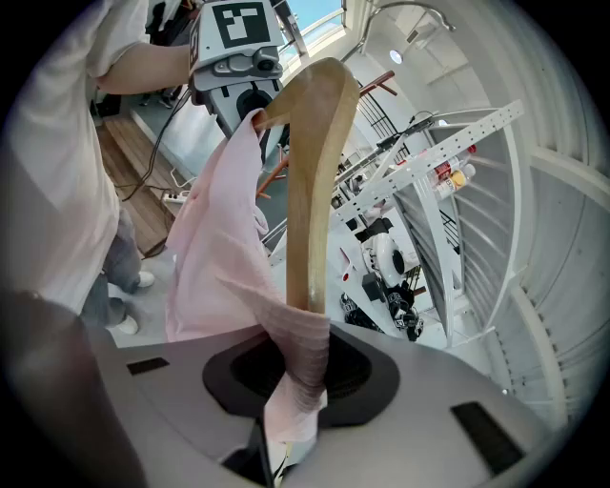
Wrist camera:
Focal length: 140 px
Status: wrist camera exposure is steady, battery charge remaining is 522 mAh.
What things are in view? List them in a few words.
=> Wooden hanger, pink garment, person, grippers, metal rack
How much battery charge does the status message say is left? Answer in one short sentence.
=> The battery has 522 mAh remaining.
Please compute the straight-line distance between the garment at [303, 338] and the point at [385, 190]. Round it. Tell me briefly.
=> About 0.44 metres.
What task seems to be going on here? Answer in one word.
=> Hanging
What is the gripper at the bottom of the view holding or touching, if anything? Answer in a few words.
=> Pink fabric
